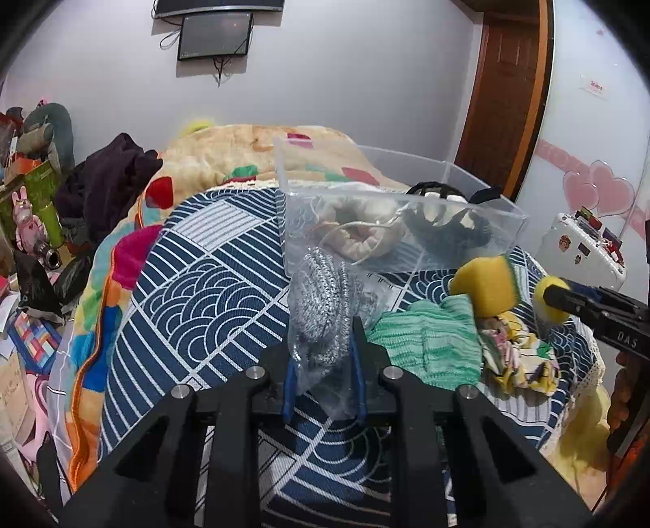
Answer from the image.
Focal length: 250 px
which nearer the yellow ball @ (x=538, y=300) or the steel wool scrubber @ (x=322, y=300) ... steel wool scrubber
deeper of point (x=458, y=108) and point (x=430, y=393) ... point (x=458, y=108)
the yellow ball @ (x=538, y=300) to the steel wool scrubber @ (x=322, y=300) dist (metres) ... 0.20
